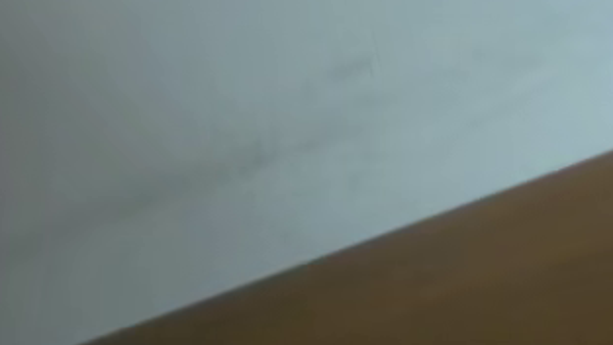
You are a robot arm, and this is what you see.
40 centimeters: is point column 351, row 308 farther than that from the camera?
yes
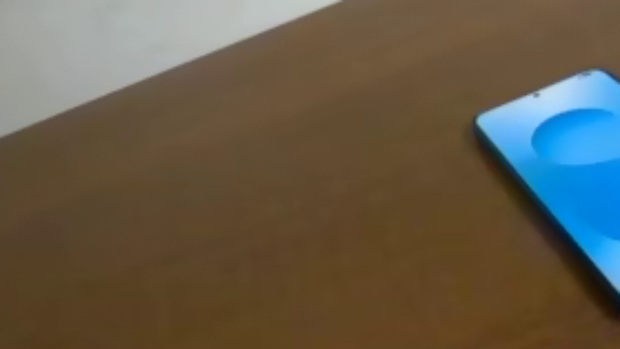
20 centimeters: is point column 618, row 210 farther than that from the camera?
yes
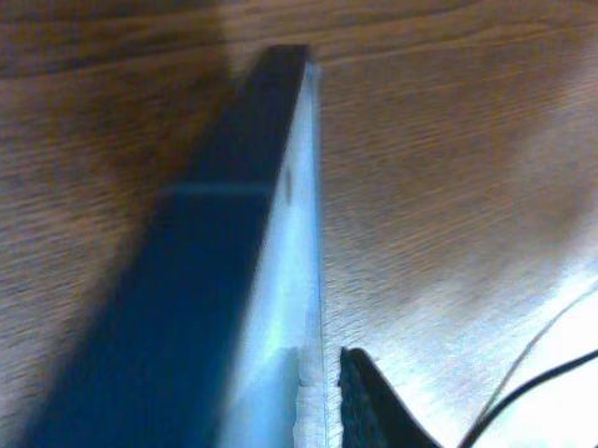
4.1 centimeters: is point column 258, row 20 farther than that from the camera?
yes
